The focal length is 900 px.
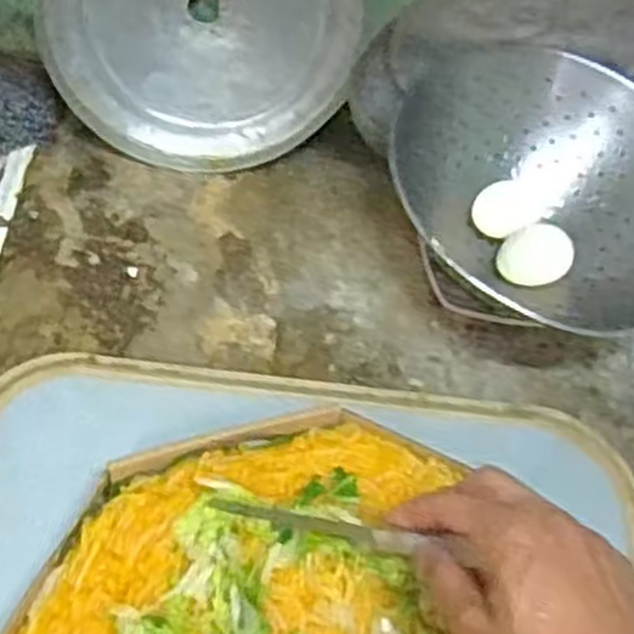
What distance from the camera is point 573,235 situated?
27.86 inches

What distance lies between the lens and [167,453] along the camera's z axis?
1.805ft

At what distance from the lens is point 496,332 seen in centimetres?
69.1

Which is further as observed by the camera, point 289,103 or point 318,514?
point 289,103

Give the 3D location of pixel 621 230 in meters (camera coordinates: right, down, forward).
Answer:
(0.222, -0.065, 0.692)

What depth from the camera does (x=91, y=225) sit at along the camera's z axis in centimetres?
67.9

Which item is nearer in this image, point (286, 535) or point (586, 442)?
point (286, 535)

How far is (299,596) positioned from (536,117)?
0.411 m

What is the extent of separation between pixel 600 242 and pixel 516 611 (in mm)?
362

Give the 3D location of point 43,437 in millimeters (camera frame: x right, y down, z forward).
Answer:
(-175, 77, 566)

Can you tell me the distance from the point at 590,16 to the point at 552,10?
0.090 feet

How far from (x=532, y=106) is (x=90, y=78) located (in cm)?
34.3

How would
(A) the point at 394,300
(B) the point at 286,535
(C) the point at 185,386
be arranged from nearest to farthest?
1. (B) the point at 286,535
2. (C) the point at 185,386
3. (A) the point at 394,300

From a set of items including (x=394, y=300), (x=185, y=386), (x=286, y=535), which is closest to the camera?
(x=286, y=535)

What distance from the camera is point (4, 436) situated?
0.567 m

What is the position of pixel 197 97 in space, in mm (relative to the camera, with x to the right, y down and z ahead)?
(-97, -177, 717)

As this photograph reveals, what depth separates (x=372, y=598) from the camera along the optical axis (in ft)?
1.692

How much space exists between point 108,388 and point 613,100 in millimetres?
431

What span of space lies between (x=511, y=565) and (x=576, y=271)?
1.080ft

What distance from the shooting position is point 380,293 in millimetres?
689

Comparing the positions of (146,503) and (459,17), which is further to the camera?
(459,17)

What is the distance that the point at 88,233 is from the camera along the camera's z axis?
26.58 inches

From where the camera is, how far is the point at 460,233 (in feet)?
2.296
